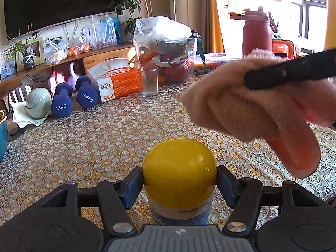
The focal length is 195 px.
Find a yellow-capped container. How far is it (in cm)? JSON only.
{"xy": [179, 174], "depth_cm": 11.0}
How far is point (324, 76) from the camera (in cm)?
10.4
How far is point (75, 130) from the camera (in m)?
0.393
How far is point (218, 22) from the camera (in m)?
1.471
